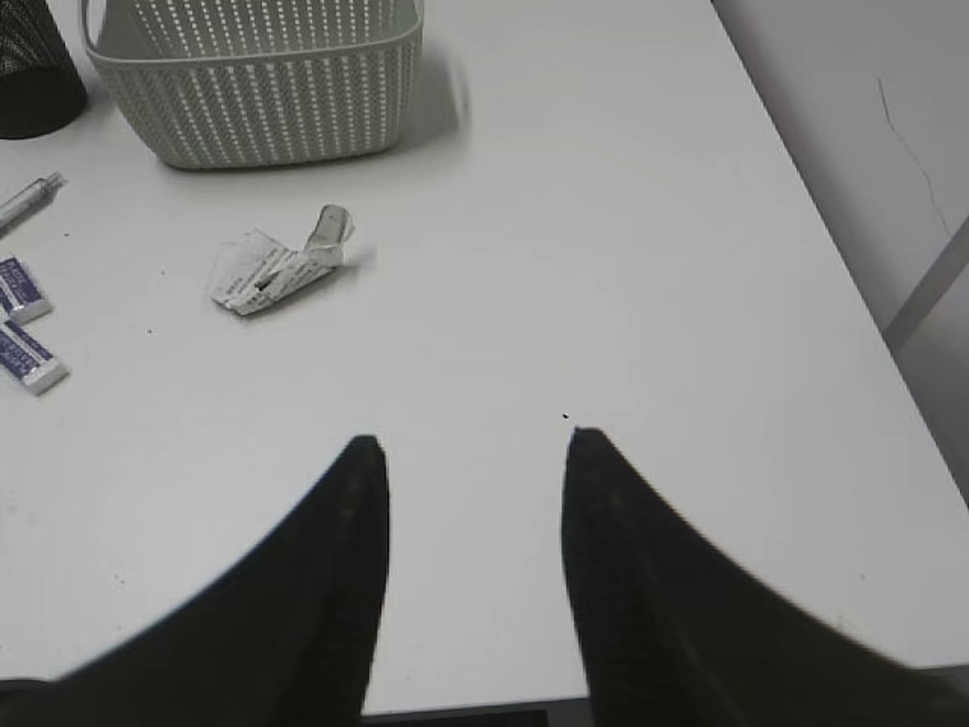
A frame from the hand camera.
The paper at (280, 265): still ahead of the fingertips after they advance 0.2 metres in the direction they face?
A. Yes B. No
A.
how far is the paper at (280, 265) off the gripper centerline, left or right?
A. left: 0.109 metres B. right: 0.109 metres
A.
need to line the fingers up with the basket at (256, 78), which way, left or right?
A. left B. right
A.
tell me up or down in the wrist image to point at the basket at (256, 78)
A. up B. down
A.
Guess how far the basket at (256, 78) is from the lens.
A. 0.445 metres B. 0.270 metres
A.
